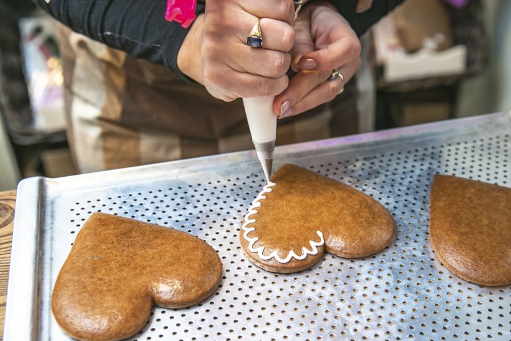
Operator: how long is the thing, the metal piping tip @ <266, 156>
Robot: I'd say 33 mm.
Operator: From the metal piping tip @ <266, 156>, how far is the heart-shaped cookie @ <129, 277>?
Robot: roughly 159 mm
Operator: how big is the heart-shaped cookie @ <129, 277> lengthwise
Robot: 130 mm end to end.
